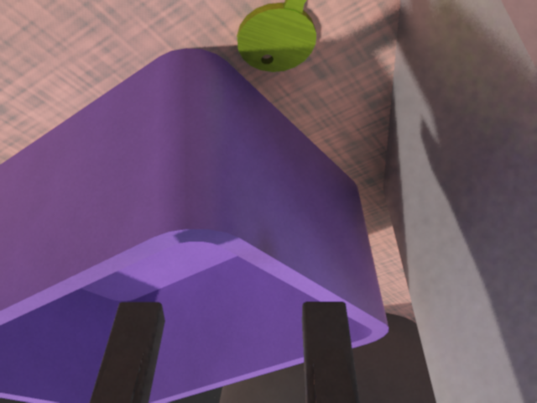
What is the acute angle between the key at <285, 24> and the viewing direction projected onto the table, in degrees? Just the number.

19

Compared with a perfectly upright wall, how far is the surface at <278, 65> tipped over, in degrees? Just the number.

90

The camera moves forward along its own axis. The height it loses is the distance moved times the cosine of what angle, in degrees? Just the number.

57

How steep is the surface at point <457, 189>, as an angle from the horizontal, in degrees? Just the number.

90

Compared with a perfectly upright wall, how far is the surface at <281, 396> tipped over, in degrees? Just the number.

13

